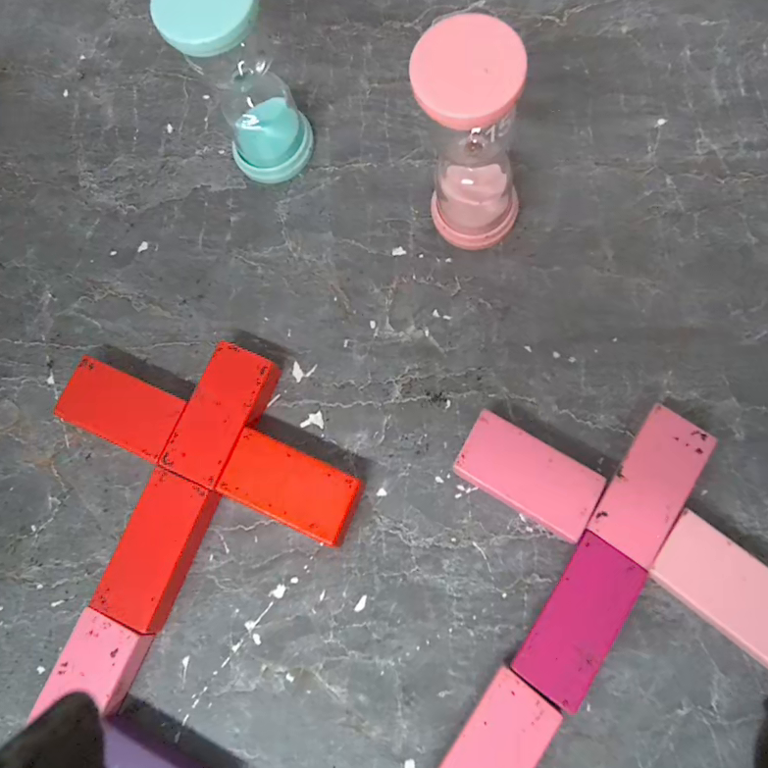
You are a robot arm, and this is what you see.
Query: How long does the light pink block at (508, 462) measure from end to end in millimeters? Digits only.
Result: 59
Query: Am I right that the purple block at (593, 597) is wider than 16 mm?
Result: yes
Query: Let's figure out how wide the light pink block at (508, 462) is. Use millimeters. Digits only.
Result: 29
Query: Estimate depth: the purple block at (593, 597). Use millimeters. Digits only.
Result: 264
